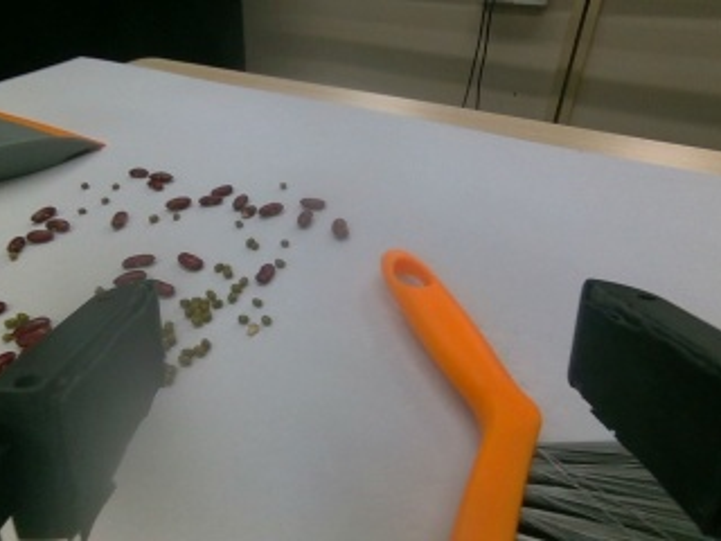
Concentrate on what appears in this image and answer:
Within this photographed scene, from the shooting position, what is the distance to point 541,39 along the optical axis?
1.311 m

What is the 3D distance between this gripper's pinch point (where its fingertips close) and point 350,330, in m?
0.110

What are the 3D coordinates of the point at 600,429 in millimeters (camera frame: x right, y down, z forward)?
(86, 58, 183)

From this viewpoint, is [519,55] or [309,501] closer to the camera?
[309,501]

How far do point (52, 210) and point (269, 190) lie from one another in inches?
5.41

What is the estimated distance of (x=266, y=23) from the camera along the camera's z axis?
5.296 ft

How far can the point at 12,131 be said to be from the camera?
1.276 ft

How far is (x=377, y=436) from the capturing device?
178mm

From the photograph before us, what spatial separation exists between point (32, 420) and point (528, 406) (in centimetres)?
15.4

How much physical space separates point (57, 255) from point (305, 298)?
14.6cm

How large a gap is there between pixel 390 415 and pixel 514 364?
0.194 feet

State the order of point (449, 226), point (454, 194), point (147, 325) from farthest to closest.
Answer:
1. point (454, 194)
2. point (449, 226)
3. point (147, 325)

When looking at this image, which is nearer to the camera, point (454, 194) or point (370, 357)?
point (370, 357)

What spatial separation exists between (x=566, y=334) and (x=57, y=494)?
208mm

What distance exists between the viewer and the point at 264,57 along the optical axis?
1.684 m

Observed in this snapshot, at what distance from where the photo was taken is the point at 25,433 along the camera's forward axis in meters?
0.057

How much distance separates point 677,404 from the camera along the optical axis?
75 millimetres

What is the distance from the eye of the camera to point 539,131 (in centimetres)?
45.5

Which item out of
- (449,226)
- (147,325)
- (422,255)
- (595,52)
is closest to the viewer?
(147,325)

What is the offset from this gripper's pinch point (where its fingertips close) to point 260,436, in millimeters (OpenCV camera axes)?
(-37, 54, 63)

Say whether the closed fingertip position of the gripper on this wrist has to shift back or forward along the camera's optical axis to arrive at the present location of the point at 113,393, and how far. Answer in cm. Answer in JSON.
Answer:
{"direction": "back", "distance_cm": 4.1}

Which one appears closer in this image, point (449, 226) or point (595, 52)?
point (449, 226)

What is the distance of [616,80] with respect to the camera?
4.243ft

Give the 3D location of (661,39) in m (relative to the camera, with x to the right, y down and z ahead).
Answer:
(0.712, -0.550, 1.212)

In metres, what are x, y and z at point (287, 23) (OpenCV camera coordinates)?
(-0.242, -0.810, 1.586)

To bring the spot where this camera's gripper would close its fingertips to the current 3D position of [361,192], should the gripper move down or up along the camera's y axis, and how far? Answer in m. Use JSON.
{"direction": "up", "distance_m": 0.057}

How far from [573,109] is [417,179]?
123.1cm
